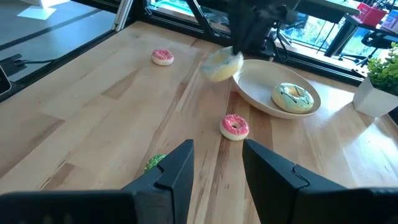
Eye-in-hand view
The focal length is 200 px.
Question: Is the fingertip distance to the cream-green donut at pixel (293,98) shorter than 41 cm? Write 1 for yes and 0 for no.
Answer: 1

